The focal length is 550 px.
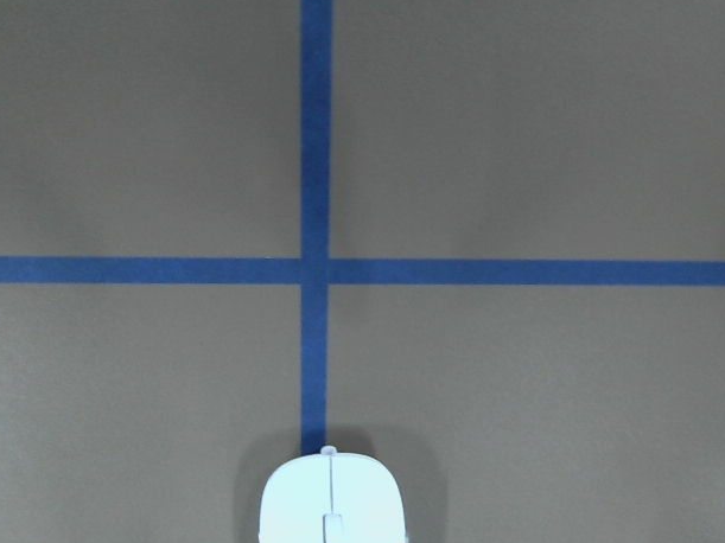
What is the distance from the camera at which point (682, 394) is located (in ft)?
0.729

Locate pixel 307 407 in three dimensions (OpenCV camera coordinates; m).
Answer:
(-0.021, 0.053, 0.216)

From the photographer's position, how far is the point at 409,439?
222 millimetres

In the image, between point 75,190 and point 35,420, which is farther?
point 35,420

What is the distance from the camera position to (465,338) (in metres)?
0.210

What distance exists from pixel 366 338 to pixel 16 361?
129 millimetres

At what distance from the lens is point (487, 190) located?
0.194 metres

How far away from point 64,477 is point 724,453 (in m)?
0.272

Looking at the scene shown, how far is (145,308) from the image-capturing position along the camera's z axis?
200 mm

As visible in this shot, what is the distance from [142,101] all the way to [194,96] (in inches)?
0.64

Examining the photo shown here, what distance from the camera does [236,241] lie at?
7.64 inches

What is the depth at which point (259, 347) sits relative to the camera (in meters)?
0.207

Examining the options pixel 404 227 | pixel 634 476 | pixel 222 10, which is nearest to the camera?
pixel 222 10

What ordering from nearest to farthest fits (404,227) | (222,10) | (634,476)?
(222,10)
(404,227)
(634,476)

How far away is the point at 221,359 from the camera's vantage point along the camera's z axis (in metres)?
0.207

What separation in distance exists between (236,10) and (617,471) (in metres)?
0.230

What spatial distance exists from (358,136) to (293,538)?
15.1 cm

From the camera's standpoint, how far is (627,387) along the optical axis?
0.220 m

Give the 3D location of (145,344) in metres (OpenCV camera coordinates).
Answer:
(-0.080, 0.027, 0.204)

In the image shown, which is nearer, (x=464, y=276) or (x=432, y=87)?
(x=432, y=87)

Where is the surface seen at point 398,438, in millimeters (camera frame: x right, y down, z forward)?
(14, 67, 222)

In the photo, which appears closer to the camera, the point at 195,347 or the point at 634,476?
the point at 195,347

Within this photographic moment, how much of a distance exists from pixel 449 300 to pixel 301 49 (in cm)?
10.1
